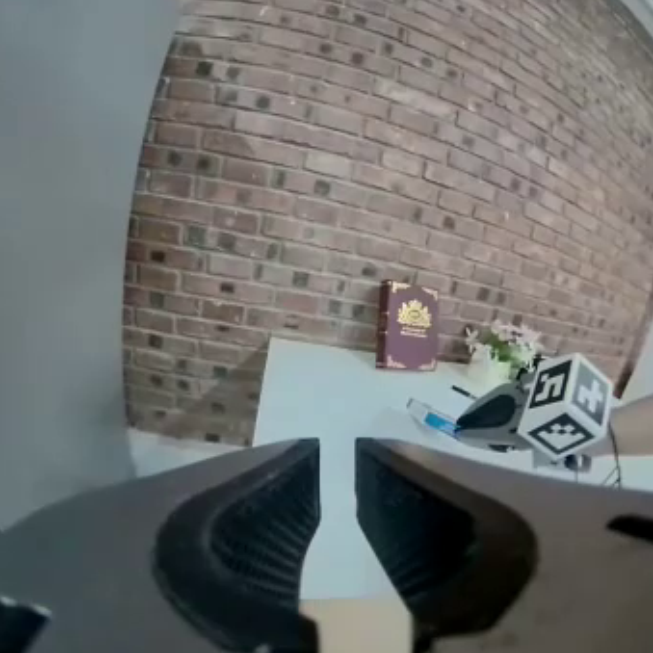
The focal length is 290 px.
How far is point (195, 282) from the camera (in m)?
0.688
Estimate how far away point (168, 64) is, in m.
0.551
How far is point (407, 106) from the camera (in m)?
0.666
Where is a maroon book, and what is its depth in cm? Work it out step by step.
Location: (409, 309)
Endpoints: (405, 368), (410, 285)
Span in pixels = √((410 - 405)² + (368 - 285)²) = 83 px
Actual span ≈ 20.8 cm
Distance = focal length × actual span / span in pixels = 290 × 20.8 / 83 = 72.7 cm
